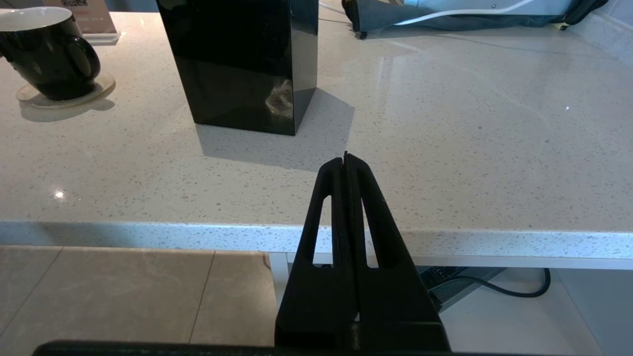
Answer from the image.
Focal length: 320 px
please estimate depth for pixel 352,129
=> 367 mm
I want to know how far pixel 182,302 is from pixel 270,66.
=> 1024 mm
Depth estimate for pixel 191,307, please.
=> 1070 mm
